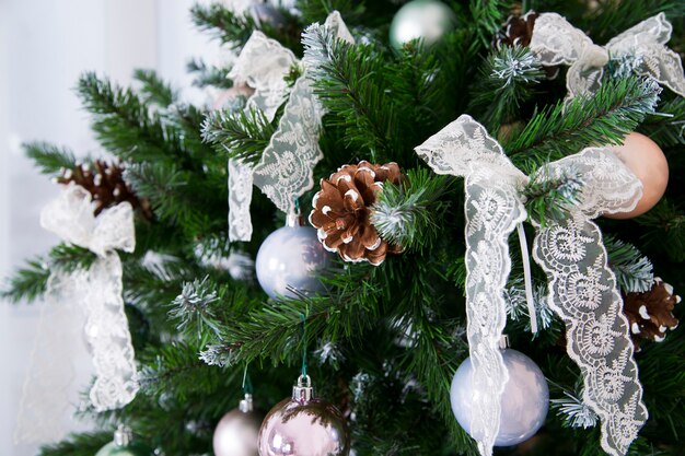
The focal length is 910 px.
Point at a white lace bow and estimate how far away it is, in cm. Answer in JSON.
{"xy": [94, 308], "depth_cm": 69.5}
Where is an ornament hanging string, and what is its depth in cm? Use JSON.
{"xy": [304, 342], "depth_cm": 57.8}
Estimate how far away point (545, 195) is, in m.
0.512
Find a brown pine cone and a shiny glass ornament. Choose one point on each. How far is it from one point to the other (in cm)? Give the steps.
Brown pine cone: at (352, 211), depth ≈ 55.7 cm
Shiny glass ornament: at (513, 398), depth ≈ 55.1 cm
Difference across the image ≈ 15.0 cm
Depth difference = 55.7 − 55.1 = 0.6 cm
Total distance = √(difference across the image² + depth difference²) = √(15.0² + 0.6²) = 15.0 cm
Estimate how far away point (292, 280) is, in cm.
60.9
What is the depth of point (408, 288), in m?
0.612
